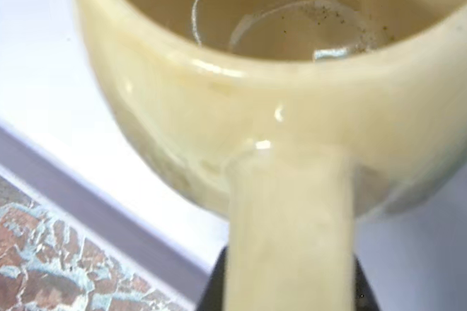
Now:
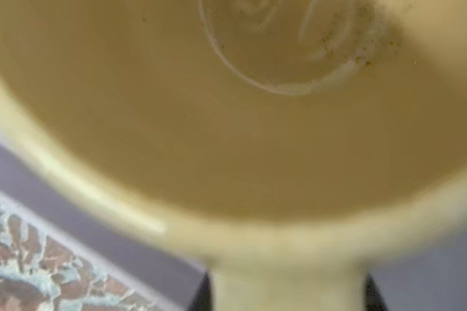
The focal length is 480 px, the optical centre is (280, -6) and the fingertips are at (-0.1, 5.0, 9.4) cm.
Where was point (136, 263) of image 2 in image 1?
[157, 264]
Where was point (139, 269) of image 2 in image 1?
[159, 270]
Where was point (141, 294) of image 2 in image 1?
[161, 291]
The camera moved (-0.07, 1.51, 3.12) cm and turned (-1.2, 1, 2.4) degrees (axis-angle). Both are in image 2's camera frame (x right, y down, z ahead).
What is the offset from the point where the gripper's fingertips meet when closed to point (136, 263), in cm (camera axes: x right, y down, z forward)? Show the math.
In image 1: (157, 264)
Lens distortion: small
With the camera's turn undone = (157, 264) rotated by (1.2, -1, -2.4) degrees = (161, 257)
Parallax in x = 161 − 136 = 25 px
Pixels from centre = 161 − 280 = -119 px
Depth = (focal length × move right − pixels from centre × move ahead) / parallax = (480 × (-0.07) − (-119) × 3.12) / 25 = (-33.6 − (-371.28)) / 25 = 337.68 / 25 = 13.5 cm
Right of the camera ≈ -4.0 cm
Down from the camera ≈ 7.1 cm
Offset = (right, down, depth) − fingertips = (-4.0, 7.1, 13.5) − (-0.1, 5.0, 9.4) = (-3.9, 2.1, 4.1) cm
Between the fingers? no
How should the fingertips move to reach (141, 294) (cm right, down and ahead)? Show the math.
In image 1: (161, 291)
Lens distortion: small
With the camera's turn undone = (161, 291) rotated by (1.2, -1, -2.4) degrees = (166, 283)
Parallax in x = 166 − 141 = 25 px
Pixels from centre = 166 − 280 = -114 px
Depth = (focal length × move right − pixels from centre × move ahead) / parallax = (480 × (-0.07) − (-114) × 3.12) / 25 = (-33.6 − (-355.68)) / 25 = 322.08 / 25 = 12.9 cm
Right of the camera ≈ -3.7 cm
Down from the camera ≈ 7.5 cm
Offset = (right, down, depth) − fingertips = (-3.7, 7.5, 12.9) − (-0.1, 5.0, 9.4) = (-3.6, 2.5, 3.5) cm
Between the fingers? no
